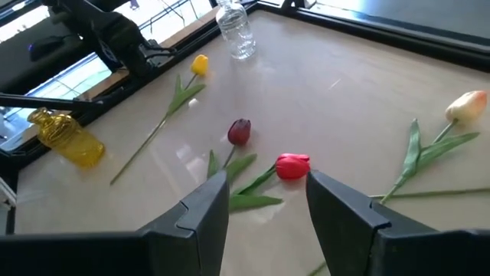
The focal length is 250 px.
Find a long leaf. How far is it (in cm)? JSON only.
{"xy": [240, 163], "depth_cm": 37.6}
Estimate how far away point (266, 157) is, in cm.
37.5
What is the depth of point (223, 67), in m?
0.568
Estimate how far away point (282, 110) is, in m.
0.427
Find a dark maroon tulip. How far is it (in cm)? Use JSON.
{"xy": [239, 133], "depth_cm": 38.4}
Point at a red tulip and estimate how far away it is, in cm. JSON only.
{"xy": [292, 163], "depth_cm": 32.1}
